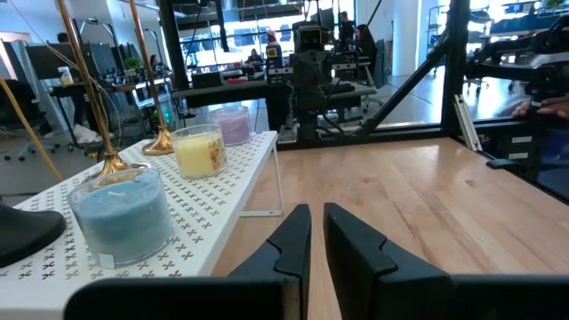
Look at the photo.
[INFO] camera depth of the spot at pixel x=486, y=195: 18 in.
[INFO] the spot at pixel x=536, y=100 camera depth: 28 in.
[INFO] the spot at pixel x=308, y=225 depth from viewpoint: 3 in.
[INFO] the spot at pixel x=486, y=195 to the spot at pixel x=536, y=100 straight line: 18 in.
